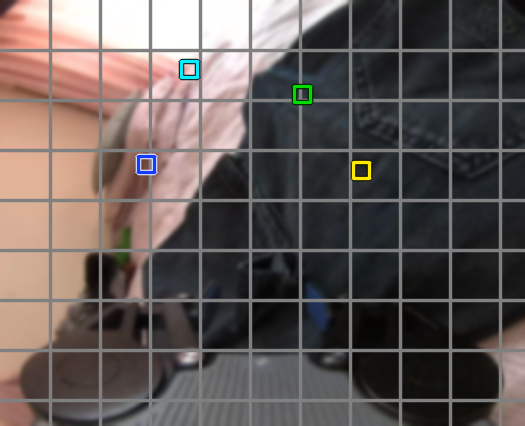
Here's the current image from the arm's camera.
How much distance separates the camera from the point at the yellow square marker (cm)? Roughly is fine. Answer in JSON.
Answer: {"answer_cm": 13}
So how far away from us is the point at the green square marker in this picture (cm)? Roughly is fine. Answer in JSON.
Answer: {"answer_cm": 18}
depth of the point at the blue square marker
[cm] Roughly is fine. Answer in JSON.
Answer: {"answer_cm": 86}
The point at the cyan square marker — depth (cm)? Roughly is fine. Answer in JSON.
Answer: {"answer_cm": 107}
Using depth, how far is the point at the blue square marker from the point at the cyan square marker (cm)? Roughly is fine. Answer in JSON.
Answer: {"answer_cm": 59}
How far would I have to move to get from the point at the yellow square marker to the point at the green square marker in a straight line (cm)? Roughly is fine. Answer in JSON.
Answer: {"answer_cm": 9}
